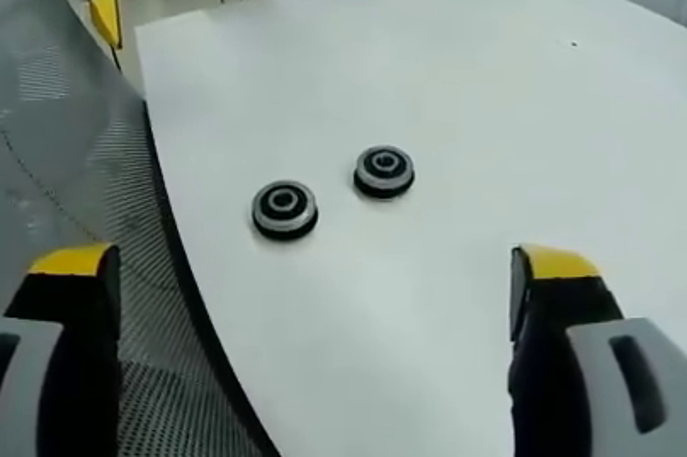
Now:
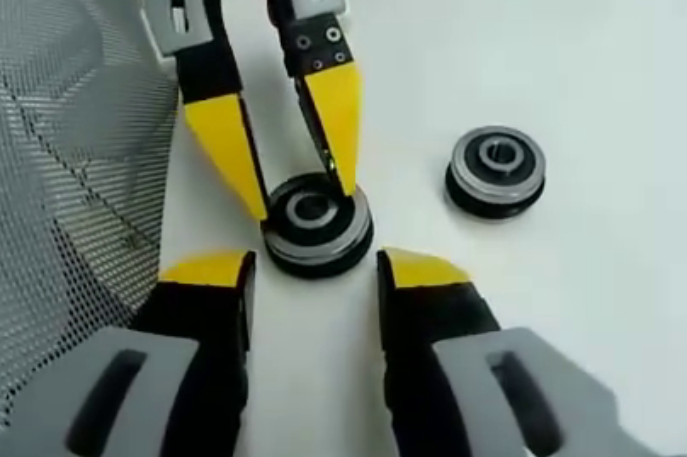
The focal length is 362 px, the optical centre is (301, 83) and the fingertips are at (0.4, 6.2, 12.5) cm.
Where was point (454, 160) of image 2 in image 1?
[358, 166]
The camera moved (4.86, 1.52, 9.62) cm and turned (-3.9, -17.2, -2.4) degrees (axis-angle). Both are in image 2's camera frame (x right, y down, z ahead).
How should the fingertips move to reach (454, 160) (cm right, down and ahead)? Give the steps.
Match in image 1: (358, 166)
Lens distortion: too large to triangulate
Depth ≈ 14.0 cm
Right of the camera ≈ 6.4 cm
Down from the camera ≈ 3.2 cm
Offset = (right, down, depth) − fingertips = (6.4, 3.2, 14.0) − (0.4, 6.2, 12.5) = (6.0, -3.0, 1.5) cm
Would the fingertips close on that exact spot? no
